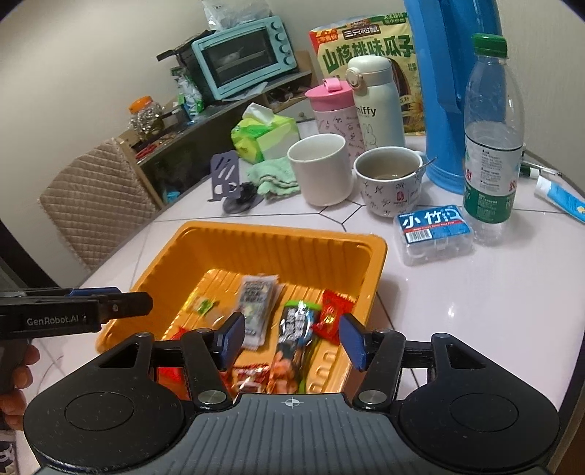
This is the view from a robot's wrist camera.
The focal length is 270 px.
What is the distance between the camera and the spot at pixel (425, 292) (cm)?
25.8 centimetres

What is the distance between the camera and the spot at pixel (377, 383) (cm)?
6.2 centimetres

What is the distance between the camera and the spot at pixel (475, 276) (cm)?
24.6 centimetres

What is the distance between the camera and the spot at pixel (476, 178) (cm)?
22.1 centimetres

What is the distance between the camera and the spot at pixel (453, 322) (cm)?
22.4 centimetres

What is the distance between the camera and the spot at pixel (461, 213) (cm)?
26.9 centimetres

